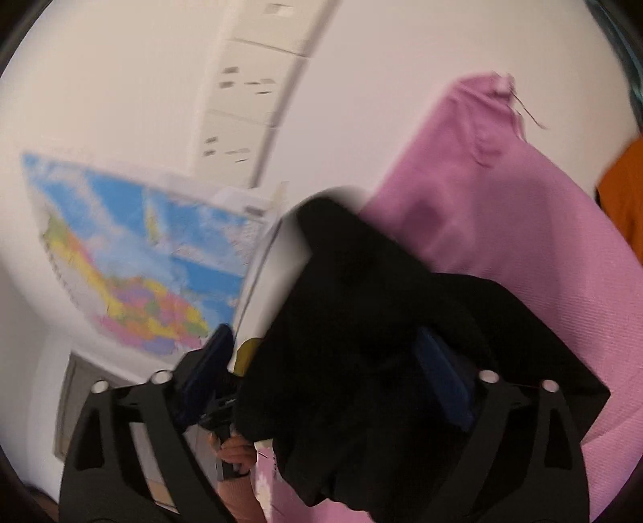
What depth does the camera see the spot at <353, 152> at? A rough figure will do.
Its depth is about 26 centimeters.
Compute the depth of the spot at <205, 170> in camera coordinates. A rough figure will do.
Roughly 27 centimeters from the viewpoint.
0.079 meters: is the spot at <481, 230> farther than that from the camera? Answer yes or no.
yes
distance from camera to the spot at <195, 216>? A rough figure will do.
32 centimeters from the camera.
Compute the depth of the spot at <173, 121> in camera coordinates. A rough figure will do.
Around 22 centimeters.
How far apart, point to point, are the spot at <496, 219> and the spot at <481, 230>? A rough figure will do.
Best guess: 2 centimeters.
